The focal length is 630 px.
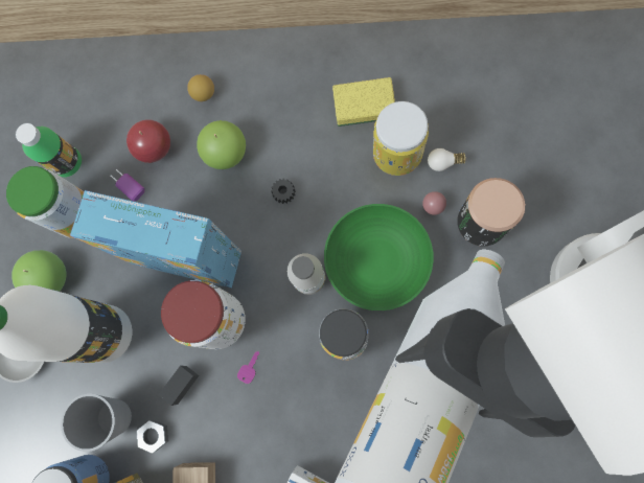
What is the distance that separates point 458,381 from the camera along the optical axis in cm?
48.0

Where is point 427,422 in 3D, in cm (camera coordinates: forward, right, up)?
(54.5, 9.0, -15.5)

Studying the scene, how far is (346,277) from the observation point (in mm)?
938

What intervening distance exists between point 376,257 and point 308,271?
5.61 inches

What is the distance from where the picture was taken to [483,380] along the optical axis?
1.521 feet

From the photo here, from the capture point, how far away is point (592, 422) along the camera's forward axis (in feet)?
1.175

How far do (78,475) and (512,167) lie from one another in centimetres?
75.4

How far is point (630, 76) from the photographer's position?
984 millimetres

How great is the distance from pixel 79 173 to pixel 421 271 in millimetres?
567

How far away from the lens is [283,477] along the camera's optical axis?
35.38 inches

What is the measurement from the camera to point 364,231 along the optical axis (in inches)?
37.56

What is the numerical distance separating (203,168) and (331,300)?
29.4 cm

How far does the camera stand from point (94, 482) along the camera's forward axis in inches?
33.76

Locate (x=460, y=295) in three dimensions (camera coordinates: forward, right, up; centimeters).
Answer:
(60.6, 13.2, -5.1)

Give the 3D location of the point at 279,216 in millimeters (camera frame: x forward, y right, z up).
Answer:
(975, -66, 38)

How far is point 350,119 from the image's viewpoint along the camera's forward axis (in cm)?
97.6
